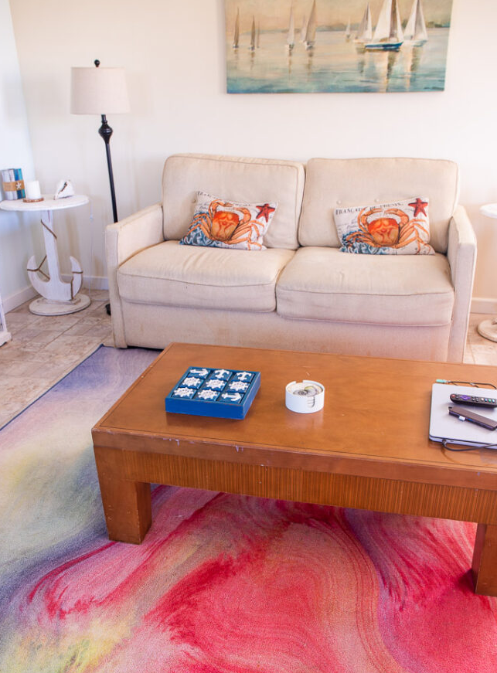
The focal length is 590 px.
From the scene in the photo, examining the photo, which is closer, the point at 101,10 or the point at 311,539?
the point at 311,539

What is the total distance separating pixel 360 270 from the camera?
2.73 m

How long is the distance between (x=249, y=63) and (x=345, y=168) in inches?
32.1

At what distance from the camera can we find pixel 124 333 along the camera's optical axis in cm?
303

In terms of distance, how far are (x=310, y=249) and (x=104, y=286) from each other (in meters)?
1.52

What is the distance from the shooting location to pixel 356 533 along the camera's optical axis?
179 centimetres

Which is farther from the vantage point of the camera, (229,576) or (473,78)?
(473,78)

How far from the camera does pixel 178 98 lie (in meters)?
3.48

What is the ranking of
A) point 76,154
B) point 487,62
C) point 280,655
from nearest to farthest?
point 280,655, point 487,62, point 76,154

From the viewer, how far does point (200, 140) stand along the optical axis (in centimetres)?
353

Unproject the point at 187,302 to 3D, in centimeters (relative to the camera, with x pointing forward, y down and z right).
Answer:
(283, -16, -29)

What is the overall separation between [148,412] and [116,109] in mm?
2088

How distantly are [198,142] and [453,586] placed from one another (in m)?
2.80

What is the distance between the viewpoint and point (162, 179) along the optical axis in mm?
3402

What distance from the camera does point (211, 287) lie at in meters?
2.77

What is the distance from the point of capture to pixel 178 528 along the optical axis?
1.81 metres

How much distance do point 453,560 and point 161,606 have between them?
827 mm

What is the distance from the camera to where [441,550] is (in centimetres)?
172

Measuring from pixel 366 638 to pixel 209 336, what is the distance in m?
1.71

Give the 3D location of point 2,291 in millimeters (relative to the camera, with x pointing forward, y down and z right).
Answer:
(3595, -270, -1487)

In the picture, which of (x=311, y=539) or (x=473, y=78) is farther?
(x=473, y=78)

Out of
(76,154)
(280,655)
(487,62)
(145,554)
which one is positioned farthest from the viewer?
(76,154)

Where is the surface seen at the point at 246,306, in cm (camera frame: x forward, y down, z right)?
(277, -14, -1)
